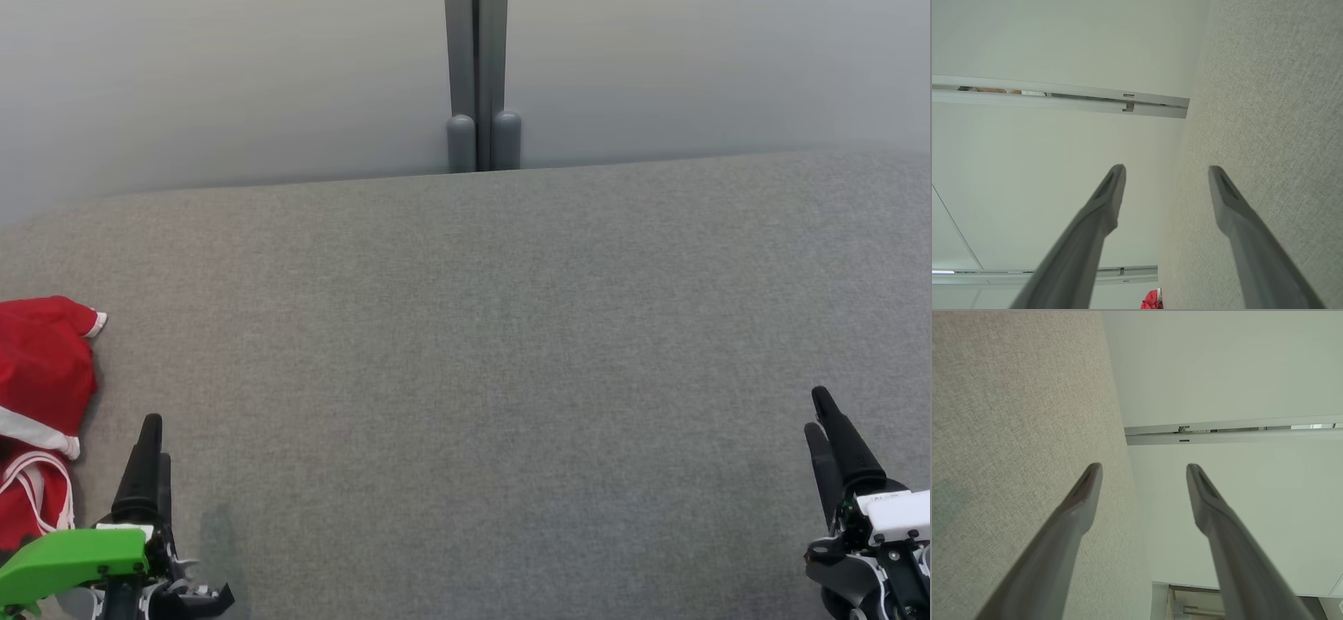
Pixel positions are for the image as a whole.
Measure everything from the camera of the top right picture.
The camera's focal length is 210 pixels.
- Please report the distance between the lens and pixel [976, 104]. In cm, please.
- 46.1 cm or so.
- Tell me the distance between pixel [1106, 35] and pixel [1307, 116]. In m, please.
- Approximately 0.384 m.
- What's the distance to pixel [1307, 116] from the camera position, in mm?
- Roughly 132 mm from the viewpoint.
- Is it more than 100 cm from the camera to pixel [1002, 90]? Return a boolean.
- False
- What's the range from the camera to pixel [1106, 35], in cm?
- Looks like 40.8 cm.
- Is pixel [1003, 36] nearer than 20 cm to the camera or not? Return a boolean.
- False
